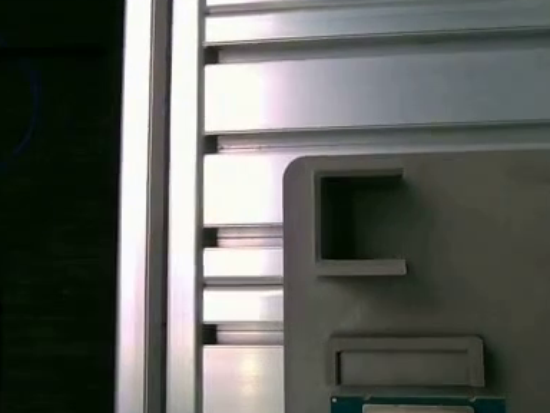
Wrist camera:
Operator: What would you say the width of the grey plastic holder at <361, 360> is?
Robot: 0.7 in wide.
